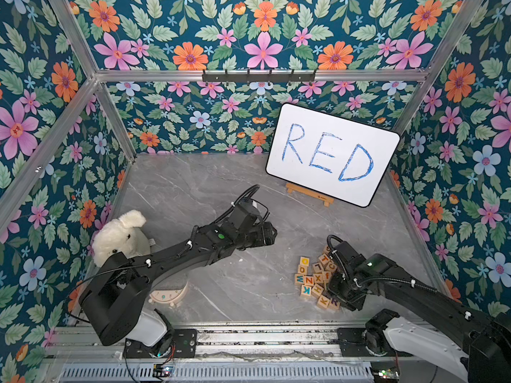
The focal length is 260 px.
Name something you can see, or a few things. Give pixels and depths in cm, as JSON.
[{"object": "white whiteboard with RED", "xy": [350, 169], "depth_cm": 95.1}]
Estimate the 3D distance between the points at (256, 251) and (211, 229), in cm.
35.4
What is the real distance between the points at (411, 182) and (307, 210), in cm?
45.3
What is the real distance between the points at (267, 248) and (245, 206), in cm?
33.3
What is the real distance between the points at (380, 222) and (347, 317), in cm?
39.0
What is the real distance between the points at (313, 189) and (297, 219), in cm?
13.3
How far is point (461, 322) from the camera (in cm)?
44.7
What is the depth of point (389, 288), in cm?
55.5
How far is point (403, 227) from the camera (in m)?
0.995
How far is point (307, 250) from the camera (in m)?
0.937
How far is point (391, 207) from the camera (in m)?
1.051
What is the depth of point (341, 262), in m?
0.689
